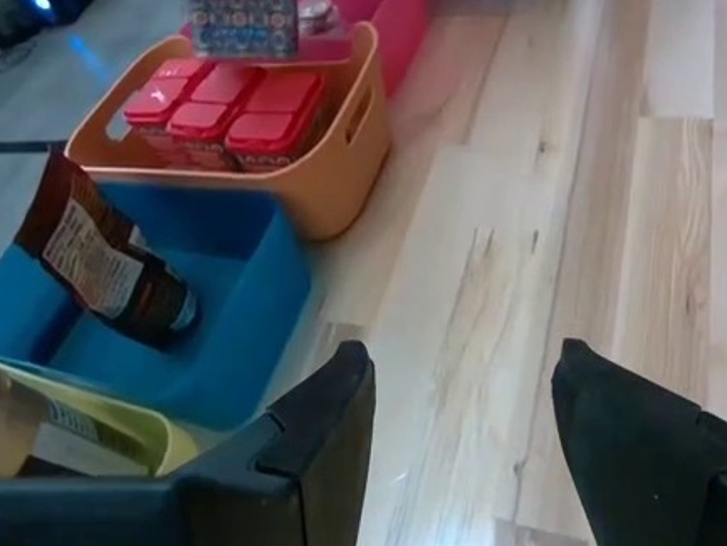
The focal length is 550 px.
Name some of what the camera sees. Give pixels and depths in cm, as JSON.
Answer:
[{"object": "dark packet", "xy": [96, 256], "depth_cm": 31.2}]

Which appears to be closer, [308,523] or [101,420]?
[308,523]

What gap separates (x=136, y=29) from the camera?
9.471 ft

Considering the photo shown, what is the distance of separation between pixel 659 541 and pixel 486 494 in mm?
195

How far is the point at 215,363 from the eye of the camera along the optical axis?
0.896 ft

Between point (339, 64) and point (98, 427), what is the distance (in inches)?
10.24

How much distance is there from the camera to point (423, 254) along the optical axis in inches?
13.32

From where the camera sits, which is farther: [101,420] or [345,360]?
[101,420]

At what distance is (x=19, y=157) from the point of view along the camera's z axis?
8.019 ft

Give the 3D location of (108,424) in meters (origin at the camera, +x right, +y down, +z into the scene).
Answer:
(-0.122, 0.073, 0.272)

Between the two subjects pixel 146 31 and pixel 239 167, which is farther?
pixel 146 31

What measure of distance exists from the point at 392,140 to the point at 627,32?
197 millimetres

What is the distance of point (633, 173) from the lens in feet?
1.050

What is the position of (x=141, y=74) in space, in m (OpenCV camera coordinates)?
(-0.174, -0.157, 0.445)

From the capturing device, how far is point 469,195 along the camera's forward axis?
1.160 feet

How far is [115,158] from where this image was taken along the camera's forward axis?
1.375ft

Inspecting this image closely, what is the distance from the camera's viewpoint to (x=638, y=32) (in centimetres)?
39.1

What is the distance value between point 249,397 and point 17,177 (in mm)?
2497
